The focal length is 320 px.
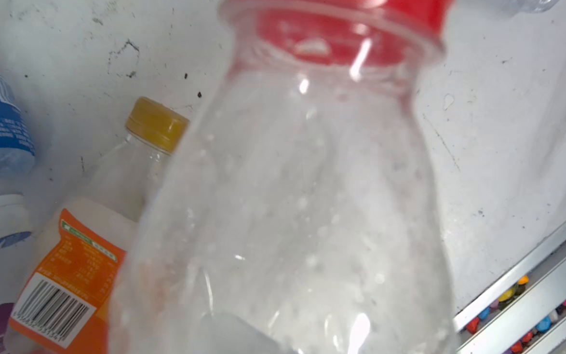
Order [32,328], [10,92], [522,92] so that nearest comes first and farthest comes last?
1. [32,328]
2. [10,92]
3. [522,92]

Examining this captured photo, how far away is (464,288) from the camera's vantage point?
21.3cm

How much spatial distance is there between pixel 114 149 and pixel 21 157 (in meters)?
0.049

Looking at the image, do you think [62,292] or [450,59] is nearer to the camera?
[62,292]

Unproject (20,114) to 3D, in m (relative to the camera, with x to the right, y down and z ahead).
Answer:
(-0.161, -0.035, 0.204)

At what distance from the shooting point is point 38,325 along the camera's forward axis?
16.8 centimetres

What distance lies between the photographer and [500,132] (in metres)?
0.221

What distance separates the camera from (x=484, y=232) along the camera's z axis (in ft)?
0.708

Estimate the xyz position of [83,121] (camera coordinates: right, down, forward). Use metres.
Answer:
(-0.134, -0.034, 0.223)

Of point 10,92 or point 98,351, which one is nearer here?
point 98,351

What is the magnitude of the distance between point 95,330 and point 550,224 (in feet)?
0.965

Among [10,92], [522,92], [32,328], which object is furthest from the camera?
[522,92]

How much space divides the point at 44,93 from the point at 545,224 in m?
0.347

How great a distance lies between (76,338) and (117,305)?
0.96 inches

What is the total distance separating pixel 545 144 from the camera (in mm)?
220

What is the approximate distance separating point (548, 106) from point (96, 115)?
0.305 meters

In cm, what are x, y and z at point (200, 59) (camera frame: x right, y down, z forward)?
(-5.5, -7.3, 22.6)

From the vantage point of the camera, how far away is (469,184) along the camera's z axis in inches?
8.60

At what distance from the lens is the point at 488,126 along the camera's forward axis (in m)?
0.221

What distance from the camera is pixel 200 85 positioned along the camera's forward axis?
22.4 centimetres

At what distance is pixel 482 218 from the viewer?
217 millimetres

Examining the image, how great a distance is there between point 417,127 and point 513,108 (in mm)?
66
